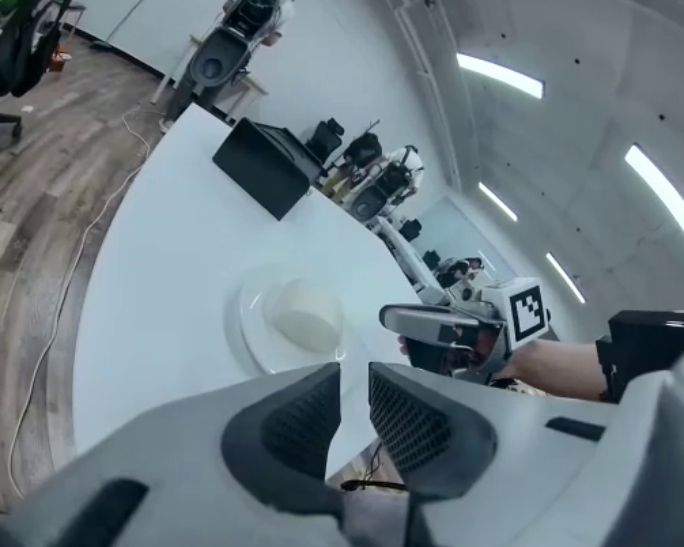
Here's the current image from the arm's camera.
(1) distance camera point x=492, y=260
Solution: 424cm
(2) quick check: point x=429, y=125 or point x=337, y=114 closer to cam?
Solution: Point x=337, y=114
(3) Which one is more distant from the lens: point x=226, y=255 or point x=397, y=112?
Solution: Point x=397, y=112
(4) What's the camera's distance to point x=475, y=94?
Solution: 260cm
(5) 40cm — is point x=305, y=328 closer than that to the camera? True or false?
Solution: True
(6) Next, the distance between point x=475, y=94 and point x=492, y=260.
Solution: 367cm
